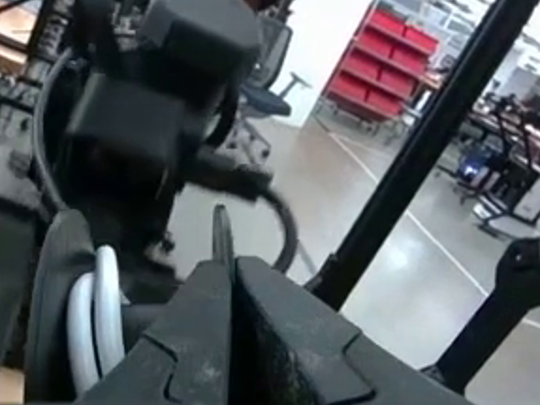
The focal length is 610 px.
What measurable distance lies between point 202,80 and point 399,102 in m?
5.725

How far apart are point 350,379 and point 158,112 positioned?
224mm

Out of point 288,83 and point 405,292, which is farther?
point 288,83

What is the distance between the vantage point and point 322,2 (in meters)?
5.302

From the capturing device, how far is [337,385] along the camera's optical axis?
0.064 m

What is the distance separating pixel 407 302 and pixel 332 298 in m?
3.233

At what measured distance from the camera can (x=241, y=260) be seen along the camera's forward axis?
103mm

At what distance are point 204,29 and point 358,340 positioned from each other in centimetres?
22.9

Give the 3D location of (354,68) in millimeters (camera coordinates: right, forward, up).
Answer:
(747, 5713, 1226)

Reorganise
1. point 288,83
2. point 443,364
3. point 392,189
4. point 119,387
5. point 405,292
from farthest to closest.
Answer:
1. point 288,83
2. point 405,292
3. point 443,364
4. point 392,189
5. point 119,387

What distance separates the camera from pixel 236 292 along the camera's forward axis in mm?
91

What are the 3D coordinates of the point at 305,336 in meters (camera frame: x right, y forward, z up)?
(0.004, 0.075, -0.016)

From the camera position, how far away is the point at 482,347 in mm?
903

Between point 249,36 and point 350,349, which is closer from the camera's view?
point 350,349

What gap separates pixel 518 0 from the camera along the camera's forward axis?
685mm

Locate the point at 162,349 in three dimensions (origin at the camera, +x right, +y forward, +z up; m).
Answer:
(-0.012, 0.069, -0.017)

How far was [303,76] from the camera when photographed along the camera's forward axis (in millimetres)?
5493

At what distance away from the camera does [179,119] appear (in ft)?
0.912

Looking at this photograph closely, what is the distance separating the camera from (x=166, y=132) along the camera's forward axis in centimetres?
26.9

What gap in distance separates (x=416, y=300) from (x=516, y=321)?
3.239 m

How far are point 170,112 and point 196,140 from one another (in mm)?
19

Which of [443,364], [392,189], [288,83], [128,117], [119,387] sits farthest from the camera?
[288,83]

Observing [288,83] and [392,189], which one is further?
[288,83]
